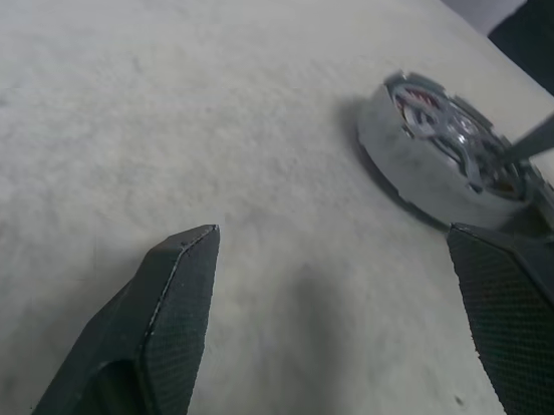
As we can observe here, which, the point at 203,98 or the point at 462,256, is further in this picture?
the point at 203,98

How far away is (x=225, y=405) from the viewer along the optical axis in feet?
0.235

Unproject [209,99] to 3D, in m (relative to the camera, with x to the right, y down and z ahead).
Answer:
(-0.024, -0.038, 0.138)

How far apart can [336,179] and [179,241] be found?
7.4cm

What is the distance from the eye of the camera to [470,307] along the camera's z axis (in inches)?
3.48

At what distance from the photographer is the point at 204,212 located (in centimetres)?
10.4

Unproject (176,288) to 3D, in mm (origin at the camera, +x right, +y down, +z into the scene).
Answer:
(-18, 14, 70)

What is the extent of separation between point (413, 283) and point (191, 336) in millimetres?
77

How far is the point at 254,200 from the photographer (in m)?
0.117

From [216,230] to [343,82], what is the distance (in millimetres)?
128

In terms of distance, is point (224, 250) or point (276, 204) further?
point (276, 204)

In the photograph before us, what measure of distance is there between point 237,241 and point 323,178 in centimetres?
4.8

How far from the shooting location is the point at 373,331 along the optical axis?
10.3 centimetres

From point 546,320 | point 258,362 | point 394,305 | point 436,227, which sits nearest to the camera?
point 546,320

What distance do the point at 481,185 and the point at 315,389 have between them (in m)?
0.102

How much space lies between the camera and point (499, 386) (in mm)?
73

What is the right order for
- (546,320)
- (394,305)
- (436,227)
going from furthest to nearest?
(436,227) → (394,305) → (546,320)

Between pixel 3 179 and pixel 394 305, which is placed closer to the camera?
pixel 3 179

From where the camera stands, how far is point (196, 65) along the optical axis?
147mm

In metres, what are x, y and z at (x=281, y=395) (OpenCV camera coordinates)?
(0.001, 0.039, 0.081)

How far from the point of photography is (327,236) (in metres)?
0.122

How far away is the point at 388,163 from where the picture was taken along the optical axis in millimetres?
149
